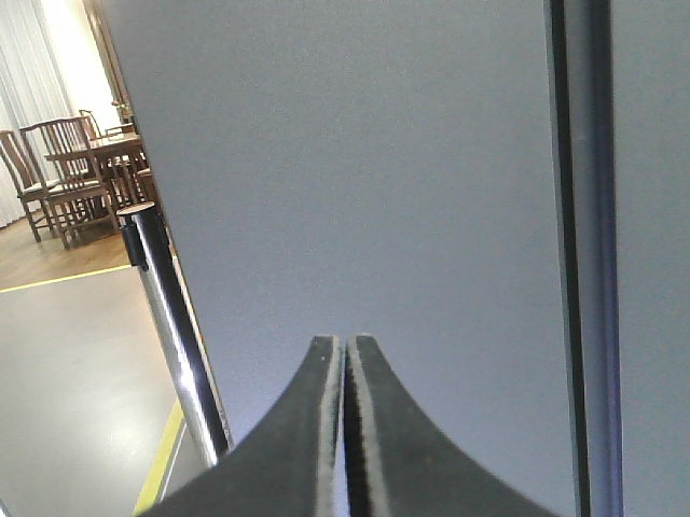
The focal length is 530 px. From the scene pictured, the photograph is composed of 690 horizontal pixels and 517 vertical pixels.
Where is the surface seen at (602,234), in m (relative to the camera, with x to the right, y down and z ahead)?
(0.226, -0.002, 0.477)

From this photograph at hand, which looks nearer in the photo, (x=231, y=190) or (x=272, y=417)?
(x=272, y=417)

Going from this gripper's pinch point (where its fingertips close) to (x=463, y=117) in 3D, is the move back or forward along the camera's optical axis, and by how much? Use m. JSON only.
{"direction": "forward", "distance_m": 0.346}

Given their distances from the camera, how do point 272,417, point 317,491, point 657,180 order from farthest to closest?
point 657,180
point 272,417
point 317,491

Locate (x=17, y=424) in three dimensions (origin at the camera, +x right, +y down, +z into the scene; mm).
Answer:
(-1250, 718, 2037)

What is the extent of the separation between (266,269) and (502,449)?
0.32 metres

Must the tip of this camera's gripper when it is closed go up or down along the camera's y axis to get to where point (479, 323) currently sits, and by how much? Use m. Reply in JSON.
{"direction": "down", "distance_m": 0.057}

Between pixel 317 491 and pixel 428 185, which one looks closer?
pixel 317 491

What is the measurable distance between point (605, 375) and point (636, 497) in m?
0.15

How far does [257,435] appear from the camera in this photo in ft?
0.26

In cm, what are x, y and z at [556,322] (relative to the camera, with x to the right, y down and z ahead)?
(20.3, 8.3, 52.0)

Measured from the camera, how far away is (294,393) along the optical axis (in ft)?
0.30

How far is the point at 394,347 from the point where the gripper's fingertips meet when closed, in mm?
443

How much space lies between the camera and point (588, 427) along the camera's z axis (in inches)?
21.64

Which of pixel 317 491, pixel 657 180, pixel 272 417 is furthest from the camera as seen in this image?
pixel 657 180

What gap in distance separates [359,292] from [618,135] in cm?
27.2

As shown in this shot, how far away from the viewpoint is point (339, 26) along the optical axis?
45.6 centimetres

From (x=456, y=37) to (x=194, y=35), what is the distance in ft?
0.74

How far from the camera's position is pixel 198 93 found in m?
0.49

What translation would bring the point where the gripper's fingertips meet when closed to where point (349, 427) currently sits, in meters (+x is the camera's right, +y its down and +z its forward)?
(0.000, 0.005, -0.021)

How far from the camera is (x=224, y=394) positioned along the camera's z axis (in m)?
0.58

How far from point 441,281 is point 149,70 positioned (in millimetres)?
333

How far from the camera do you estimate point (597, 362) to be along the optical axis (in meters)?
0.52

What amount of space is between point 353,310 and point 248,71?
0.26 meters

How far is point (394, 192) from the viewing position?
49.9 cm

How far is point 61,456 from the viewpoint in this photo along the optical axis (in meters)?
2.00

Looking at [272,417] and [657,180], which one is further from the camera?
[657,180]
